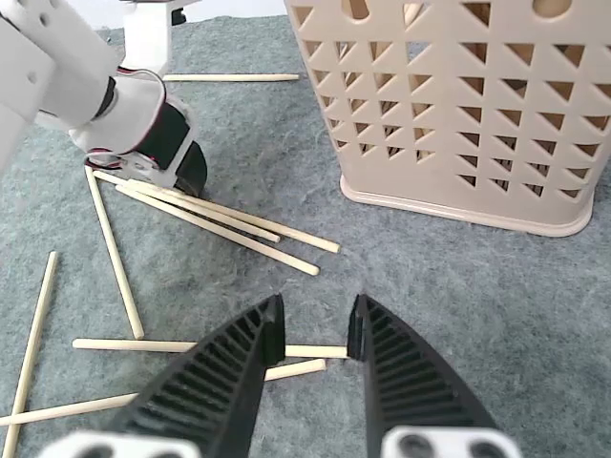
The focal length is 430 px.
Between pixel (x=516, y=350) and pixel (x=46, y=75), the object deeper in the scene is pixel (x=516, y=350).
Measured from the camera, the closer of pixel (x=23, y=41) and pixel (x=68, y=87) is pixel (x=23, y=41).
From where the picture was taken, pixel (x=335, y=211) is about 28.2 centimetres away.
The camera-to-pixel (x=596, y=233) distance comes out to 22.9 centimetres.
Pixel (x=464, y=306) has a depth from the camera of 22.6 centimetres.
